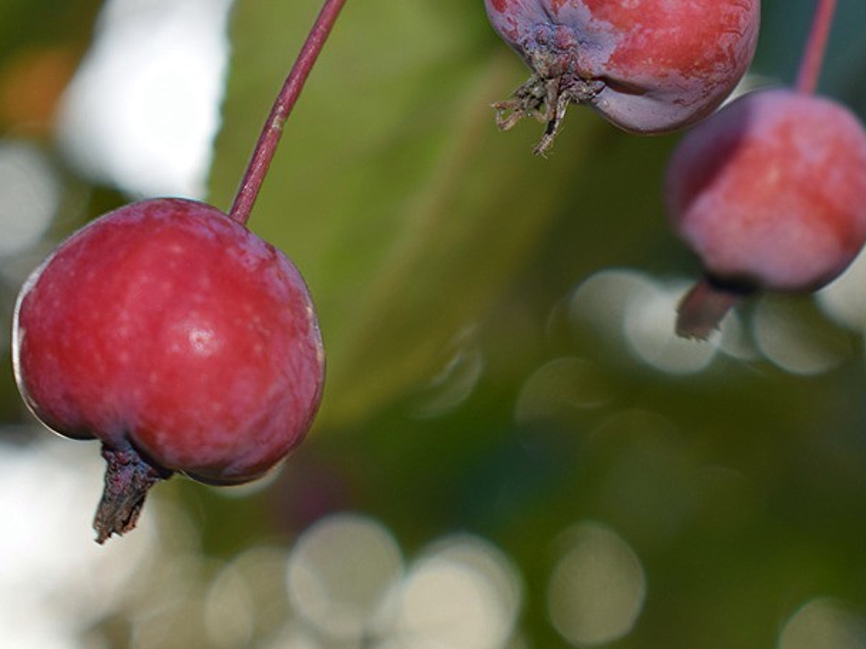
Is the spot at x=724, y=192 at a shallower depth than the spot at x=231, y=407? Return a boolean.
False
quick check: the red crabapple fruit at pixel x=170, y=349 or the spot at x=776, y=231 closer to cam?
The red crabapple fruit at pixel x=170, y=349.
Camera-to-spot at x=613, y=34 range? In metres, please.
0.122m.
